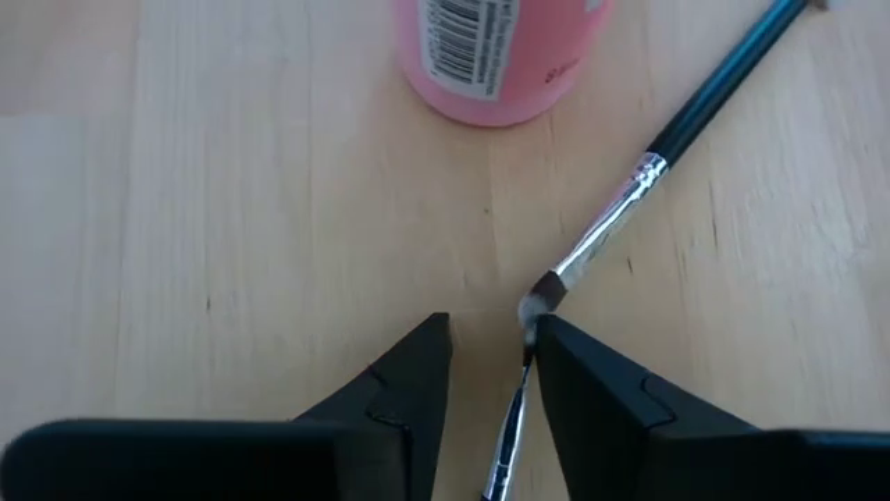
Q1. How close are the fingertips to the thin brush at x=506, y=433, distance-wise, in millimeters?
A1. 23 mm

